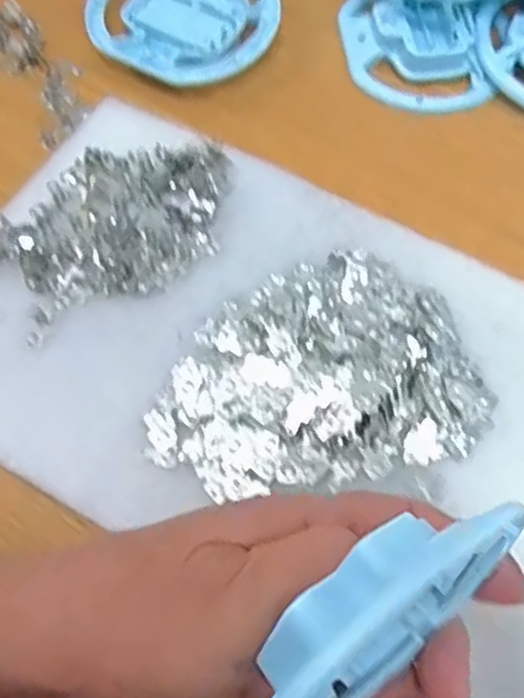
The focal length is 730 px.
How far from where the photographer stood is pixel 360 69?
0.407m

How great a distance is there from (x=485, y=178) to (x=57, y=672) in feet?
1.005

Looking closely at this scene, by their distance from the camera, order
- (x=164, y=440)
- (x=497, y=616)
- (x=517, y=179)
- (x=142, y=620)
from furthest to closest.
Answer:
(x=517, y=179), (x=164, y=440), (x=497, y=616), (x=142, y=620)

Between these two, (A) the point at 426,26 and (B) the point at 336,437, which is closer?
(B) the point at 336,437

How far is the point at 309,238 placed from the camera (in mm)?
353

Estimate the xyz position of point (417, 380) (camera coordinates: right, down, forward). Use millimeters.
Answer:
(67, 13, 313)

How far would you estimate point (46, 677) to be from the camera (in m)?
0.213

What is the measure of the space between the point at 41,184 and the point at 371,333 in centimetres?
18.1

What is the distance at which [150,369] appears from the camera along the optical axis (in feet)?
1.068

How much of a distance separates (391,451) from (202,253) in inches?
5.09

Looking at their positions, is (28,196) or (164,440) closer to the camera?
(164,440)

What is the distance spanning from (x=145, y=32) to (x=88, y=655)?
0.336m

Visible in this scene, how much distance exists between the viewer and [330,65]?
0.412 m

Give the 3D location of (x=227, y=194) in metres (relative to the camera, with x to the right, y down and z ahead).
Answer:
(-0.017, -0.078, 0.365)

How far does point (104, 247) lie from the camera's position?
350mm

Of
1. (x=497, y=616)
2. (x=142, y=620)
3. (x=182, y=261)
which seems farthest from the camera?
(x=182, y=261)

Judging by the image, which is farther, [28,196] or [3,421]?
[28,196]

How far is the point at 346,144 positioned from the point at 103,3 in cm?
16.3

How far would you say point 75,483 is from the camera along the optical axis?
1.018 feet

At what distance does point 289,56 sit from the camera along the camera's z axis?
16.38 inches

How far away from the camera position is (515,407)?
12.48 inches

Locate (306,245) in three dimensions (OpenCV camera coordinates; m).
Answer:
(0.022, -0.050, 0.352)

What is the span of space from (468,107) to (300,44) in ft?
0.345
